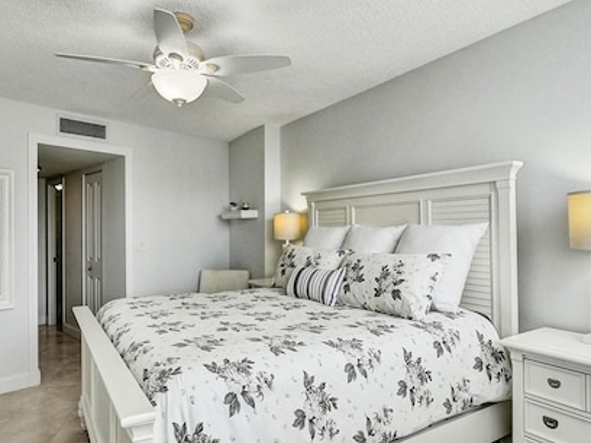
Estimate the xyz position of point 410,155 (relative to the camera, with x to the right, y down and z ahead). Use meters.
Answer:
(0.87, -0.51, 3.20)

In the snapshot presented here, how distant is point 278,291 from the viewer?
3.15m

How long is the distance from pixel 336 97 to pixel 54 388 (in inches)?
143

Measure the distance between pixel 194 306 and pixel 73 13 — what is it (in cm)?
184

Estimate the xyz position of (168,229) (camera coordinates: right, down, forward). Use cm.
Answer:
(-147, 9, 448)

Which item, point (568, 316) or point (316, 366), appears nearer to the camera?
point (316, 366)

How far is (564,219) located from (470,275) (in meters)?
0.59

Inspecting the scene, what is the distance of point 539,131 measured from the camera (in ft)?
8.16

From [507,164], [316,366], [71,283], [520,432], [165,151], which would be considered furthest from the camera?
[71,283]

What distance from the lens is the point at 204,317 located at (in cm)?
221

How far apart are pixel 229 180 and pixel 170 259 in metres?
1.26

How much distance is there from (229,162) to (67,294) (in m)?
3.02

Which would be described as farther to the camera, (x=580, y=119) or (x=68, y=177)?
(x=68, y=177)

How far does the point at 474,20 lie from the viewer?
2483 millimetres

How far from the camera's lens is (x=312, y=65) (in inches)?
117

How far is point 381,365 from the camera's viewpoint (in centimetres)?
182

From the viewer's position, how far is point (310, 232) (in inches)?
140

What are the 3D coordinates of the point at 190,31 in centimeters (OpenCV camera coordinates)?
(-64, -114, 237)

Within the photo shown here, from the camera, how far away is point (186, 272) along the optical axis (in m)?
4.60

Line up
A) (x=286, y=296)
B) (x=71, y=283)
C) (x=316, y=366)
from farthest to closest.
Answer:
(x=71, y=283)
(x=286, y=296)
(x=316, y=366)

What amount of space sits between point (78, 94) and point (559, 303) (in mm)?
3798

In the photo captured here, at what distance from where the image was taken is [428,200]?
290 cm

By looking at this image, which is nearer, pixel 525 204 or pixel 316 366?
pixel 316 366
